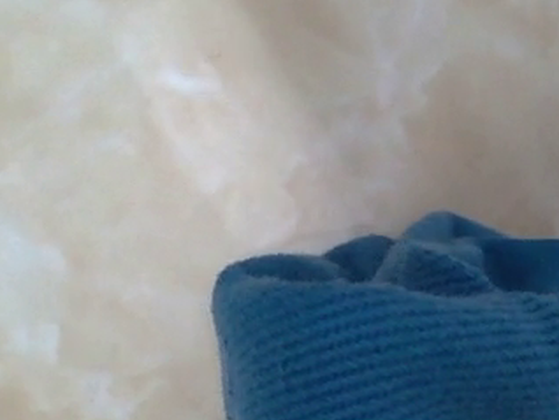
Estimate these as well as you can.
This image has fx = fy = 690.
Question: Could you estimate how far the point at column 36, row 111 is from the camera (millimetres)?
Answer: Roughly 200mm

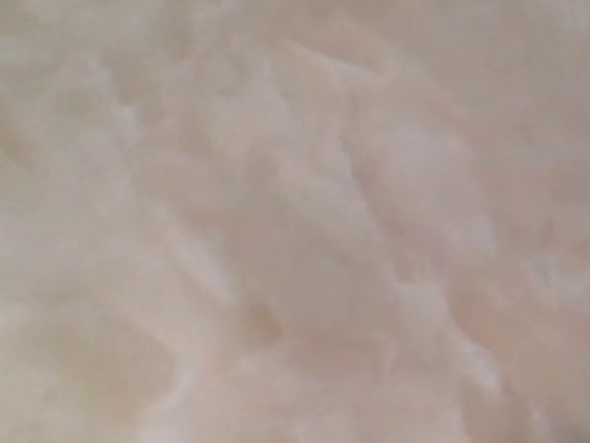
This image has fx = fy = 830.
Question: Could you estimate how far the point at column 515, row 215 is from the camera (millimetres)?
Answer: Roughly 202mm

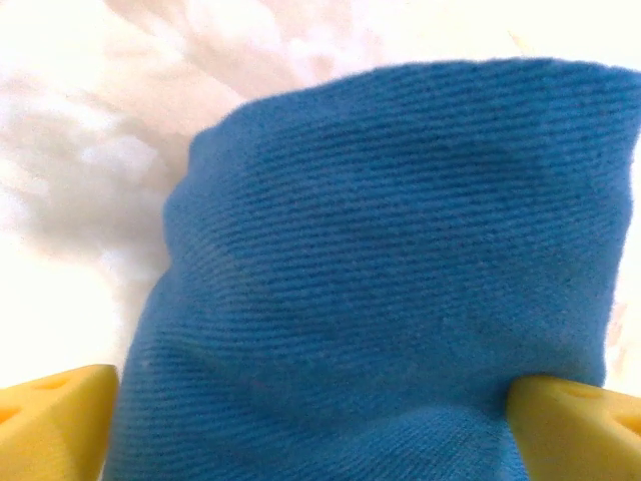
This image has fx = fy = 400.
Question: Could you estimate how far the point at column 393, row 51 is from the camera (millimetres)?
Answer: Roughly 162mm

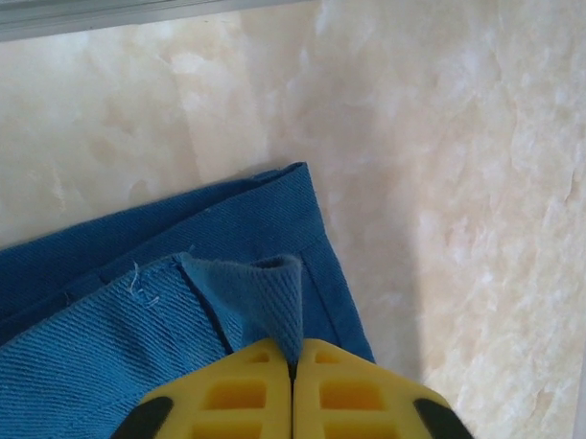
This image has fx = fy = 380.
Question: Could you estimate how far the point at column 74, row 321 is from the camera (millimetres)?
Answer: Roughly 146mm

